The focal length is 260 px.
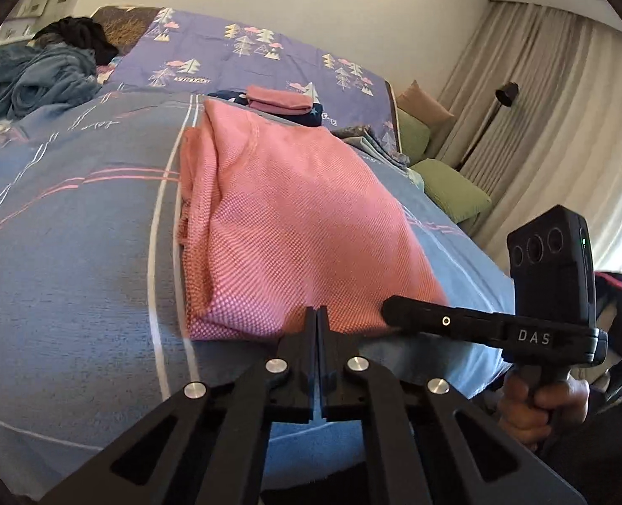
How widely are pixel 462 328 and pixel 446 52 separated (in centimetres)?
224.1

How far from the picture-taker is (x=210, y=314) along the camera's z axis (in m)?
0.097

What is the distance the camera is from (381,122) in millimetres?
1318

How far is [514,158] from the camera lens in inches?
42.55

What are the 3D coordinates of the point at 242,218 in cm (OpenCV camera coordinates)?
(-3.5, -1.8, 13.0)

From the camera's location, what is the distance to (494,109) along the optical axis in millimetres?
1178

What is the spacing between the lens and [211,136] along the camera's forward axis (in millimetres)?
181

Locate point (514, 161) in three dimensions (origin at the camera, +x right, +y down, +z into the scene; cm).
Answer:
(118.5, -52.6, 109.2)

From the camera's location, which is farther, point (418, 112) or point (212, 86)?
point (418, 112)

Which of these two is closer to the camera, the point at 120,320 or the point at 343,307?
the point at 120,320

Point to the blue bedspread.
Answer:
[73,269]

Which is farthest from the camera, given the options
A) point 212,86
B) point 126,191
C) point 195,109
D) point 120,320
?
point 212,86

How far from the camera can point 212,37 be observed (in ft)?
2.945

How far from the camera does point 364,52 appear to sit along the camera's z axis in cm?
130.1

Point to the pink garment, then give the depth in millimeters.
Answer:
[291,223], 147 millimeters

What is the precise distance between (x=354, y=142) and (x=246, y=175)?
611 mm

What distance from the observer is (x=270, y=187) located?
0.156 meters

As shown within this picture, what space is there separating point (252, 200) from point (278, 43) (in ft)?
4.818

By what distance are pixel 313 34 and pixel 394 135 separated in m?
0.816
